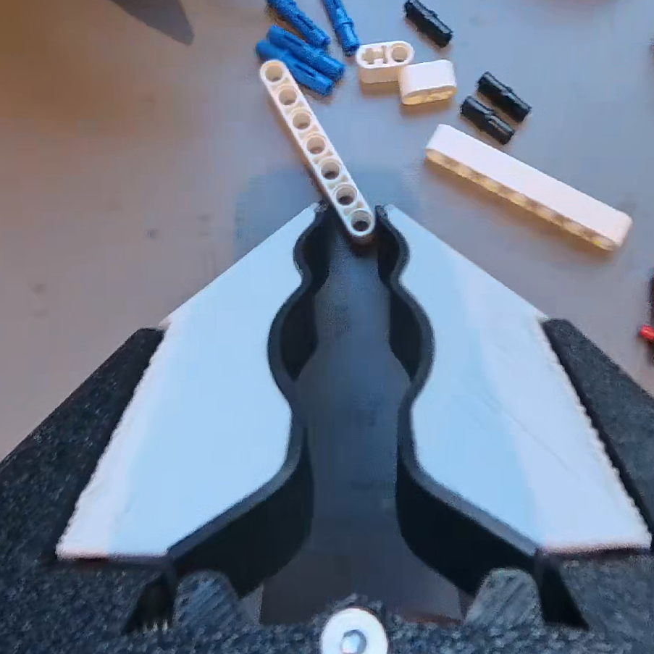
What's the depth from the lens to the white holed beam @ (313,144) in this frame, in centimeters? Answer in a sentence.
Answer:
The white holed beam @ (313,144) has a depth from the camera of 15.4 centimeters.
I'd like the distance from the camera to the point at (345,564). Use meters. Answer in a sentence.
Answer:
The point at (345,564) sits 0.143 meters from the camera.
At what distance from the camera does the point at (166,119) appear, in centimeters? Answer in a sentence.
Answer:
The point at (166,119) is at a depth of 16.1 centimeters.
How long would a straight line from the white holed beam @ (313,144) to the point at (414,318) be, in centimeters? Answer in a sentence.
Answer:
The distance separating the white holed beam @ (313,144) and the point at (414,318) is roughly 7.4 centimeters.
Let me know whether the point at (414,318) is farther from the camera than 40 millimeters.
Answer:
Yep
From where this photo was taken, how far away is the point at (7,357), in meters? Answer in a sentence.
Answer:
The point at (7,357) has a depth from the camera of 0.156 meters.
